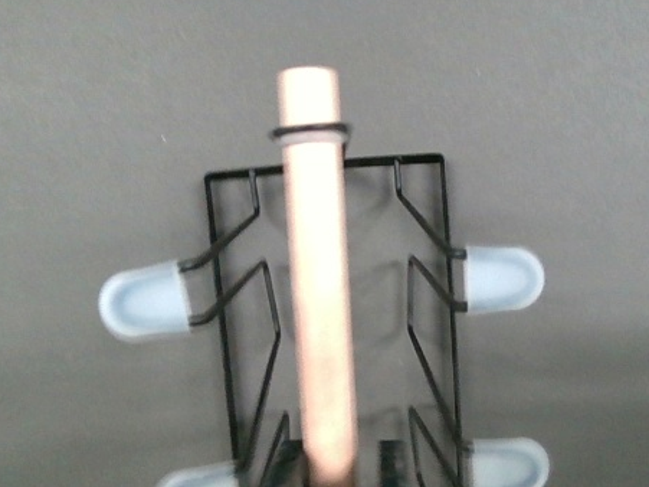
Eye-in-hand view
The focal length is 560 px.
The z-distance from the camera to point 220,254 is 0.33 meters.
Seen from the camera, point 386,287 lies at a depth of 0.33 meters.
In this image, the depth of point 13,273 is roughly 0.33 meters.
